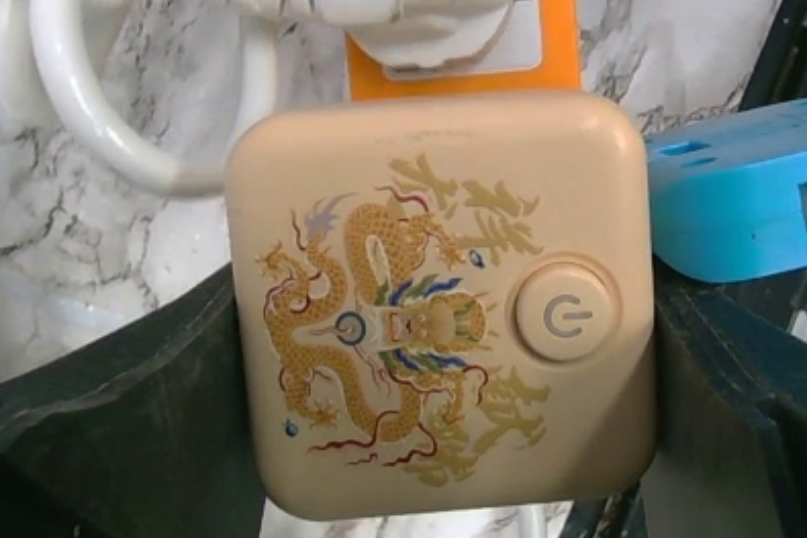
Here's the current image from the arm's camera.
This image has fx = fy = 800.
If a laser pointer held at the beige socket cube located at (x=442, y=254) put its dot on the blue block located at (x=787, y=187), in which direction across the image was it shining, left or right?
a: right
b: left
a
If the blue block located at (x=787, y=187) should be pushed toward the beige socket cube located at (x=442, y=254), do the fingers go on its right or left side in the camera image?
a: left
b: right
b
